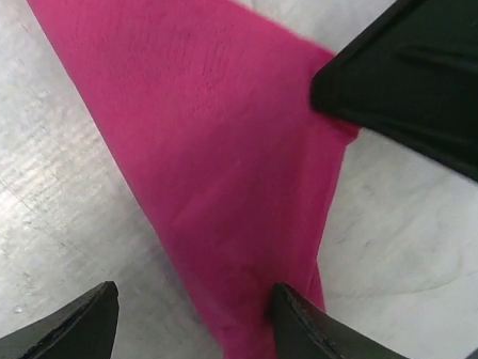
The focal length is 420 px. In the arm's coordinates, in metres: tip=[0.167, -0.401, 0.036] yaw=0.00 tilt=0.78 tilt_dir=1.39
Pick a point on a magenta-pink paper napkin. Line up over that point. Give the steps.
Magenta-pink paper napkin: at (192, 83)
Going straight down, the gripper lands at: (193, 287)
Error right in the image ≈ -0.002 m
Error up in the image ≈ 0.071 m
Image right, in the arm's axes = (cos(yaw), sin(yaw)) = (cos(0.00), sin(0.00)) = (1.000, 0.000)
Image up, in the arm's axes = (-sin(yaw), cos(yaw)) = (0.000, 1.000)
Move = error right · image right + error up · image up = -0.002 · (1.000, 0.000) + 0.071 · (0.000, 1.000) = (-0.002, 0.071) m
New position = tip + move = (0.167, -0.401) + (-0.002, 0.071) = (0.165, -0.330) m
Distance to move = √((-0.002)² + 0.071²) = 0.071 m
Lined up to begin with (within 0.02 m)? 0.071 ≥ 0.02, so no
